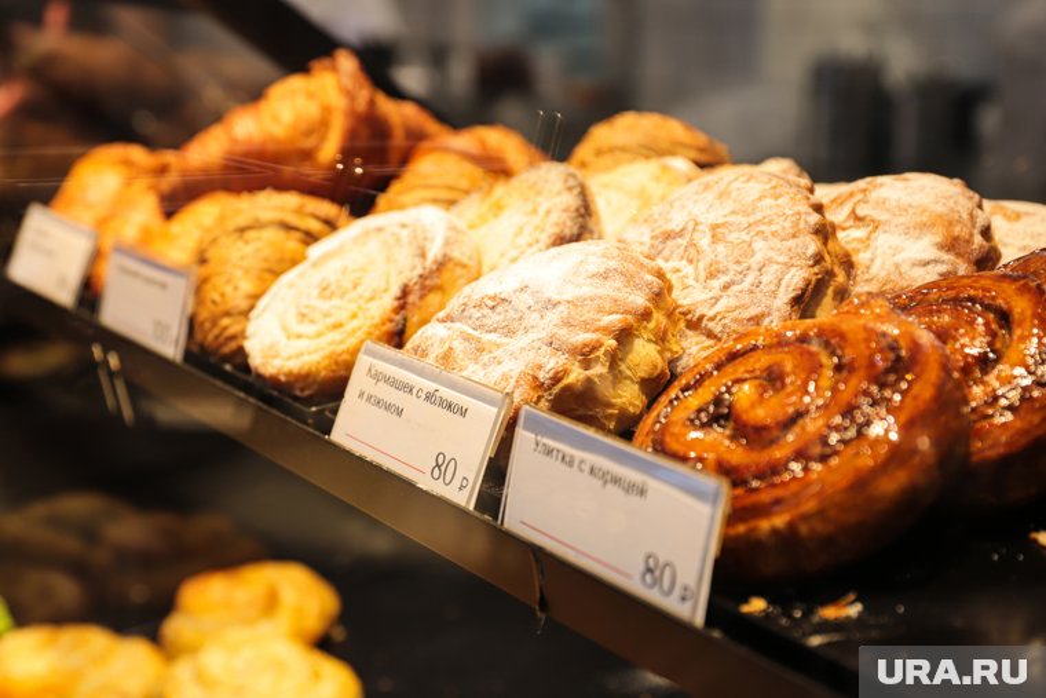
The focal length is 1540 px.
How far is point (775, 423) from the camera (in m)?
0.50
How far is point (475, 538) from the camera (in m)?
0.54
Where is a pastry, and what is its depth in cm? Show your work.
Position in the image: (816, 435)
Edge pixels: (640, 446), (959, 394)
Size in pixels = sqrt((959 - 640)**2 + (446 - 394)**2) = 323 px
Physical size ~ 10.2 cm
Distance from the camera = focal length * physical size / size in pixels = 1540 * 10.2 / 323 = 48.6 cm
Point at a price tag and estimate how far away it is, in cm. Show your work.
Position in the image: (617, 512)
Edge pixels: (512, 449), (710, 570)
Size in pixels = sqrt((710 - 512)**2 + (570 - 449)**2) = 232 px
Physical size ~ 7.3 cm
Distance from the camera = focal length * physical size / size in pixels = 1540 * 7.3 / 232 = 48.5 cm
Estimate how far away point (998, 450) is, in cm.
49.6
